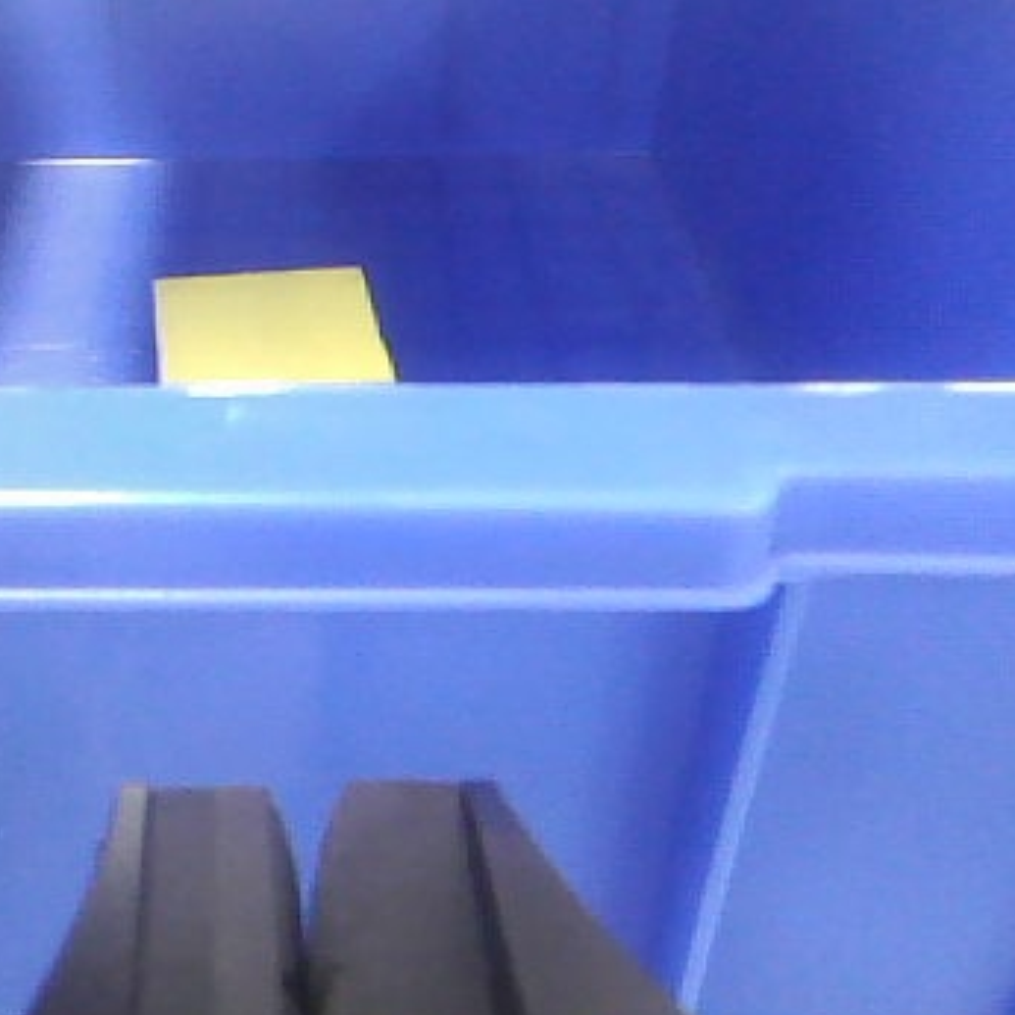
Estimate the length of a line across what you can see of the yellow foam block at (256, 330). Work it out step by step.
True span ≈ 6.0 cm
Edges: (158, 336), (378, 324)
Span in pixels = √((378 - 158)² + (336 - 324)²) = 220 px
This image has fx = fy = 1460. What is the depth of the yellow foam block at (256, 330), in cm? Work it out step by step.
Distance from the camera = focal length · true span / span in pixels = 1460 · 6.0 / 220 = 39.8 cm
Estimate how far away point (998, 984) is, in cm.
23.5
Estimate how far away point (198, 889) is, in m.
0.095
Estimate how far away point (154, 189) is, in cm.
58.4
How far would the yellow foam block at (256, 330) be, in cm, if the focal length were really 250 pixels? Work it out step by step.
Distance from the camera = focal length · true span / span in pixels = 250 · 6.0 / 220 = 6.8 cm
